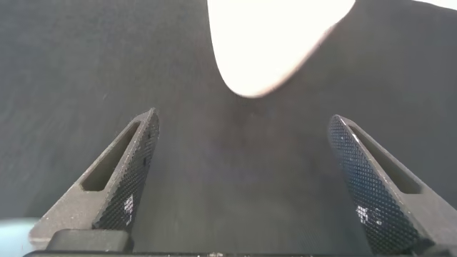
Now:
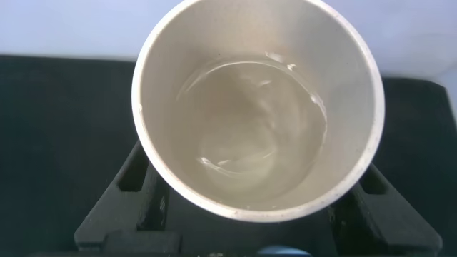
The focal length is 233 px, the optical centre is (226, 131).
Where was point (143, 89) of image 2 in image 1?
out of view
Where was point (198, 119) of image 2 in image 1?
out of view
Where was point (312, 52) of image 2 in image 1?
out of view
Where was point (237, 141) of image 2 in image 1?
out of view
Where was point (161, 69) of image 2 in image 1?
out of view
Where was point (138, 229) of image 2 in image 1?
on the gripper
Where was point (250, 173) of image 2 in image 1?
out of view
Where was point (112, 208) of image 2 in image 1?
on the gripper
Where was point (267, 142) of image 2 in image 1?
out of view
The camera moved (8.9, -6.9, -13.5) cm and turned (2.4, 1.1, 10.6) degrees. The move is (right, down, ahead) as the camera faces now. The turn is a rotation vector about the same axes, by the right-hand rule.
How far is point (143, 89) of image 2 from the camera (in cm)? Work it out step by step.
In image 1: out of view, so can't triangulate
Estimated depth ≈ 8.0 cm
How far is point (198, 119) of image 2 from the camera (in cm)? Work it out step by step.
In image 1: out of view, so can't triangulate
Estimated depth ≈ 12.5 cm
